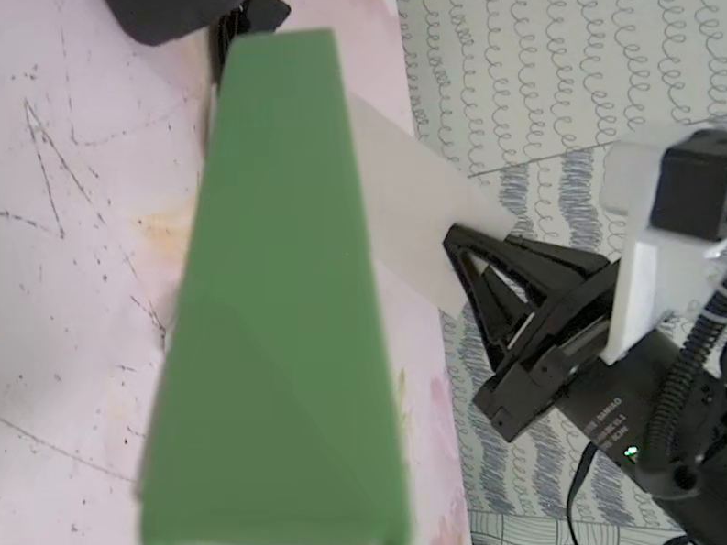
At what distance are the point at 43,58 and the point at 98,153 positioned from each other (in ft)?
0.13

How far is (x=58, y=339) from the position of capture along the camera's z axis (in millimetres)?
219

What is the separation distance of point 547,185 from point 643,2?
0.16m

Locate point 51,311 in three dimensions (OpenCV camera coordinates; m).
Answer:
(-0.120, 0.014, 0.218)

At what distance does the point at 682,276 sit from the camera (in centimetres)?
29.0

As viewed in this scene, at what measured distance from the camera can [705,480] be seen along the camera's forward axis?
11.74 inches

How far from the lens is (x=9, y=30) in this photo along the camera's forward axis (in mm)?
218

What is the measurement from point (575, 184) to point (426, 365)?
22.2 centimetres

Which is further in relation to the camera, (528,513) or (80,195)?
(528,513)

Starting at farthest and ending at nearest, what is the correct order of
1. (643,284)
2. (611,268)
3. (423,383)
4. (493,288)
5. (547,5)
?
1. (547,5)
2. (423,383)
3. (493,288)
4. (611,268)
5. (643,284)

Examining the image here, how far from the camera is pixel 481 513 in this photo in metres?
0.73

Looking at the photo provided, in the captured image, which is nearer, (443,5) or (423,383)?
(423,383)

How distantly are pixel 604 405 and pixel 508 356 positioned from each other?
4.7 cm

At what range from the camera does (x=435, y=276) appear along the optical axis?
1.279ft

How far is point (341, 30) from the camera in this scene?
0.49m

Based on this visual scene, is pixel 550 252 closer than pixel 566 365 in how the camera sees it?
No

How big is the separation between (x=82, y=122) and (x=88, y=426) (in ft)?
0.39

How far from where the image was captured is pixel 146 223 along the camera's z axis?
273 mm

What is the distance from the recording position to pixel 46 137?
0.23 metres

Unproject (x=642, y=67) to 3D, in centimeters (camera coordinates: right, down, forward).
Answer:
(23.2, -16.3, 62.8)

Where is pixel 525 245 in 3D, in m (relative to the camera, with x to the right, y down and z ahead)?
(0.081, -0.011, 0.356)

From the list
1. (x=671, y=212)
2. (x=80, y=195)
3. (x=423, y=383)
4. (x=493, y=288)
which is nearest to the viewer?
(x=80, y=195)

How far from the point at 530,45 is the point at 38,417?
0.58m
